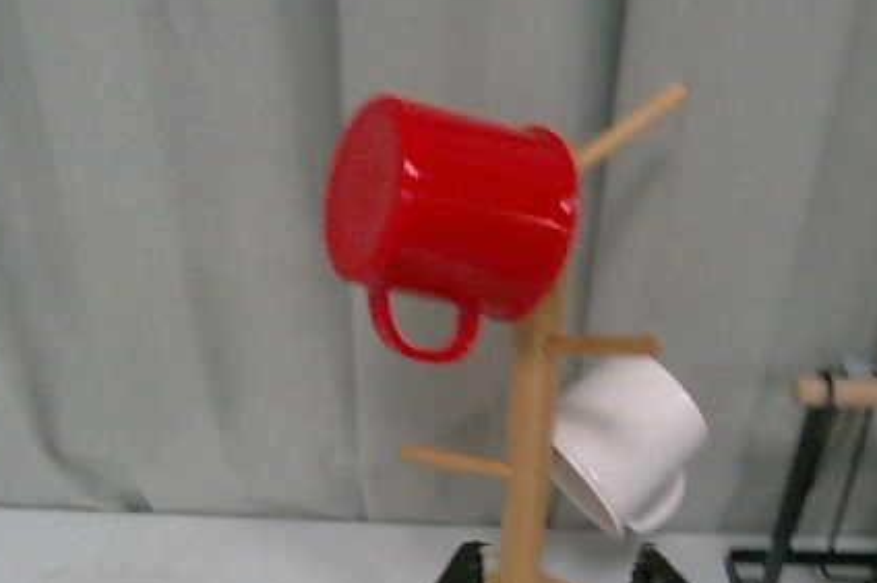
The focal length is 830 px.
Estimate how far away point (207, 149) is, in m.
0.389
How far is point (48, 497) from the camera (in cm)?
54.7
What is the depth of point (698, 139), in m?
0.369
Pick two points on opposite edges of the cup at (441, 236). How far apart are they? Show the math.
Real size ≈ 8.8 cm
Edge pixels: (324, 211), (563, 262)
Apparent size = √((563 - 324)² + (262 - 211)²) = 244 px
